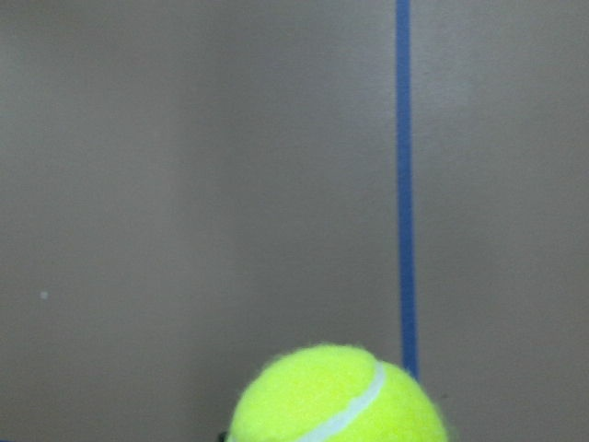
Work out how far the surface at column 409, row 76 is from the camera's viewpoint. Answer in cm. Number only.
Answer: 30.4
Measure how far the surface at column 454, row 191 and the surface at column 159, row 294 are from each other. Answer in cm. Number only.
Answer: 21.6
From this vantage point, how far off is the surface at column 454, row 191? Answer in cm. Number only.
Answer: 28.8
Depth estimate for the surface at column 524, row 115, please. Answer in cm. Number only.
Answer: 29.1
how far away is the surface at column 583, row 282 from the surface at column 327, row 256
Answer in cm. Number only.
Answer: 16.4
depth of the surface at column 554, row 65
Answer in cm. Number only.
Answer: 29.4
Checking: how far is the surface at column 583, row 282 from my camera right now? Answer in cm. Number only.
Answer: 27.1
